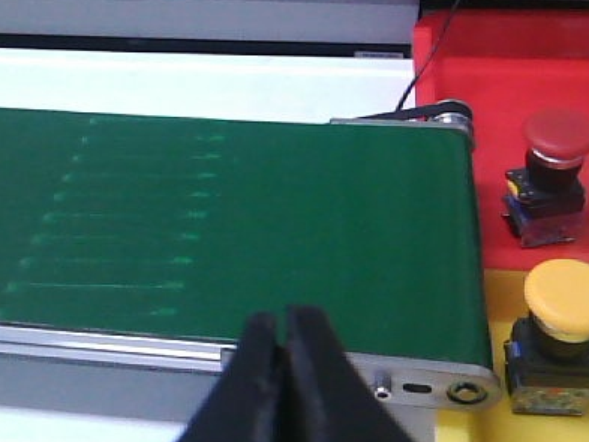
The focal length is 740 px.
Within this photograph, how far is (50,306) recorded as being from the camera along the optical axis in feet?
1.09

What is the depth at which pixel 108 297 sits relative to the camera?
335 mm

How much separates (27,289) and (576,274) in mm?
243

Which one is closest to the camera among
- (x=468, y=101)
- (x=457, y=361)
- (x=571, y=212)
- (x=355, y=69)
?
(x=457, y=361)

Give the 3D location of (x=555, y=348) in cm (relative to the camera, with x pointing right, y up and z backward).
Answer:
(11.3, -5.5, -33.0)

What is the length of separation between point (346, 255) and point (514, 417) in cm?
11.3

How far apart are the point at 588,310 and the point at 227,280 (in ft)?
0.51

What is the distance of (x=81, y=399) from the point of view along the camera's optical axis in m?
0.38

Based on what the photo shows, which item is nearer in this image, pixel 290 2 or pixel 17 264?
pixel 17 264

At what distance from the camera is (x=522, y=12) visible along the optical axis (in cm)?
54.6

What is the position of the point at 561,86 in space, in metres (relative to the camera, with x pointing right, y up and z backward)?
(0.197, 0.100, -0.546)

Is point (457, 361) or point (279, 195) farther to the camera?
point (279, 195)

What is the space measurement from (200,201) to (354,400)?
294 mm

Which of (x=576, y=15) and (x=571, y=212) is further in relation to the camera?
(x=576, y=15)

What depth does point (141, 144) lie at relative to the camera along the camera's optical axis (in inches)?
15.98

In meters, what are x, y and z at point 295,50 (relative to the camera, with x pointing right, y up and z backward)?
(0.001, 0.140, -0.598)

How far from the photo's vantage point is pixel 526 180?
413mm

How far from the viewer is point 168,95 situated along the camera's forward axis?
566mm

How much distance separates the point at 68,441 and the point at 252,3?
0.35 meters

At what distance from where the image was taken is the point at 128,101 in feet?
1.84

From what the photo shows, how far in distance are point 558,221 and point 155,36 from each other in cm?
35.6

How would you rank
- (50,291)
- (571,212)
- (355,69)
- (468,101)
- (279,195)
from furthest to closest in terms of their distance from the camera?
(355,69)
(468,101)
(571,212)
(279,195)
(50,291)

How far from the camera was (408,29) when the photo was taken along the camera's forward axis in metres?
0.57
